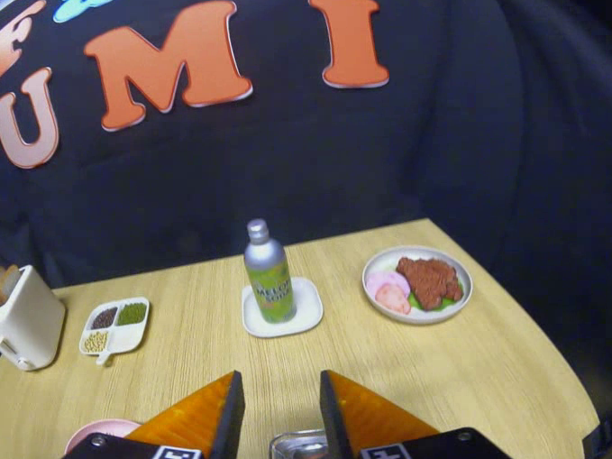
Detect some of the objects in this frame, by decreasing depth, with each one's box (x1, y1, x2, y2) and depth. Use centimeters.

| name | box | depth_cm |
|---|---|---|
| round white plate | [361, 245, 473, 324] | 56.4 |
| white divided dish | [242, 277, 324, 338] | 50.4 |
| white divided dish | [78, 297, 151, 365] | 49.2 |
| fried chicken | [397, 257, 463, 310] | 46.6 |
| orange letter | [84, 0, 252, 132] | 45.2 |
| green bottle | [243, 219, 296, 323] | 41.9 |
| pink plate | [66, 418, 139, 453] | 30.4 |

